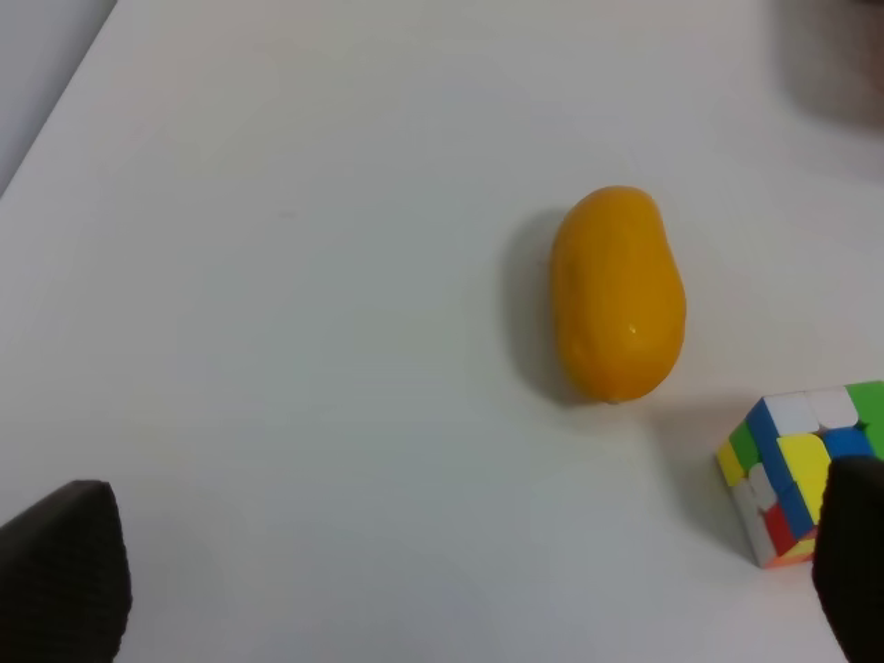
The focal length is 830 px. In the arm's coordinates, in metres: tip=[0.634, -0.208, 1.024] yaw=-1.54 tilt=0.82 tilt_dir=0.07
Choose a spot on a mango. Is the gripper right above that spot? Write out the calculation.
Mango: pixel (622, 314)
Spot straight below the gripper: (476, 651)
Gap right in the picture: about 0.056 m
Gap up in the picture: about 0.110 m
Picture right, in the arm's axes = (cos(yaw), sin(yaw)) = (cos(-1.54), sin(-1.54)) = (0.031, -1.000)
Picture up, in the arm's axes = (-sin(yaw), cos(yaw)) = (1.000, 0.031)
Move = gap right * picture right + gap up * picture up = 0.056 * (0.031, -1.000) + 0.110 * (1.000, 0.031) = (0.112, -0.053) m
Target = tip + move = (0.634, -0.208) + (0.112, -0.053) = (0.746, -0.261) m
Distance to move = sqrt(0.112^2 + (-0.053)^2) = 0.124 m
Lined up (within 0.02 m)? 0.124 >= 0.02, so no
